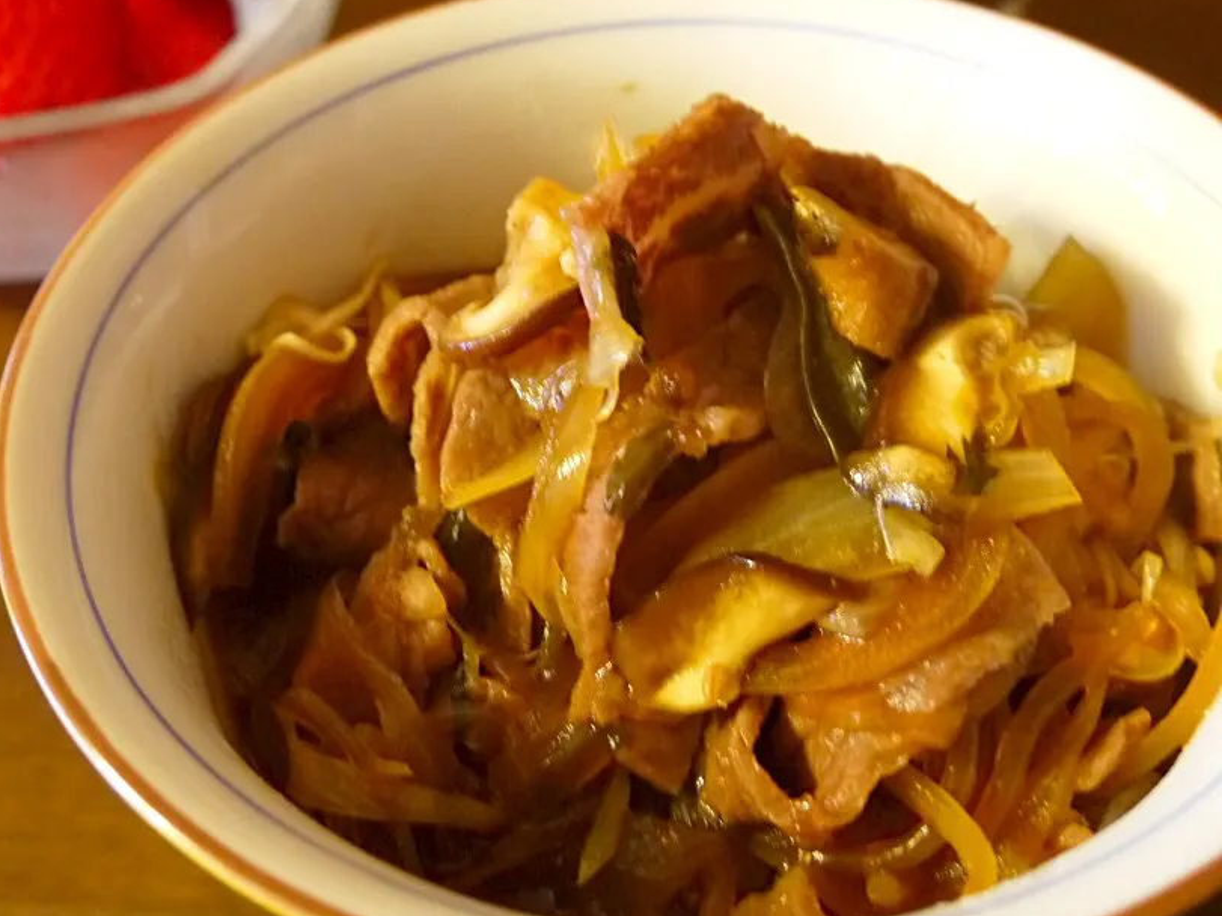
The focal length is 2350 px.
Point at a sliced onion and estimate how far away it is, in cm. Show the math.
Location: (826, 532)
Edges: (699, 541), (943, 547)
Span in pixels = sqrt((943 - 699)**2 + (547 - 541)**2) = 244 px
Real span ~ 2.8 cm
Depth = focal length * real span / span in pixels = 2350 * 2.8 / 244 = 27.0 cm
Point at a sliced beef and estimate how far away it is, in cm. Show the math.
Location: (880, 714)
Edges: (724, 817), (1064, 591)
Span in pixels = sqrt((1064 - 724)**2 + (817 - 591)**2) = 408 px
Real span ~ 4.6 cm
Depth = focal length * real span / span in pixels = 2350 * 4.6 / 408 = 26.5 cm
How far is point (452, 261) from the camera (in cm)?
34.5
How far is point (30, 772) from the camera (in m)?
0.309
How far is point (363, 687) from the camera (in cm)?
28.8
